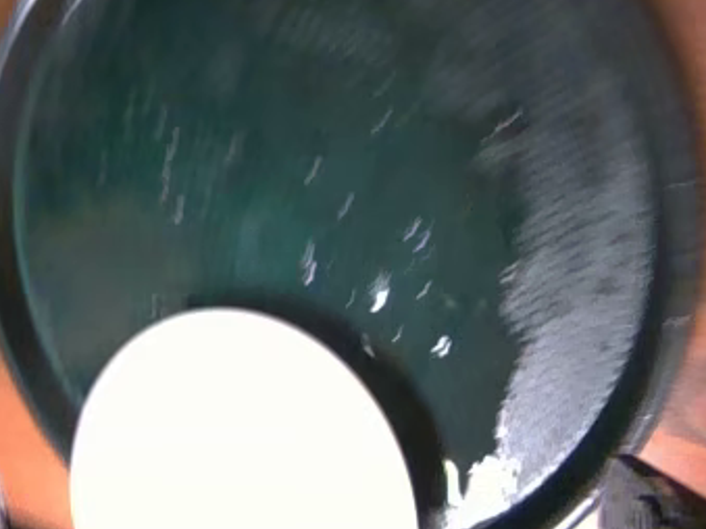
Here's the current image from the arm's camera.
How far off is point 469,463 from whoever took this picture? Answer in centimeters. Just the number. 30.6
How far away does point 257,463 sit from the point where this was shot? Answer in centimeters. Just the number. 34.2
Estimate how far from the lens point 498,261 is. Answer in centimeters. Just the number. 28.7
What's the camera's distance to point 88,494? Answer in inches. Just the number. 14.7
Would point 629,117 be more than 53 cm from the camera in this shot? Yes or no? no
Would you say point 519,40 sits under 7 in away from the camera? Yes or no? no
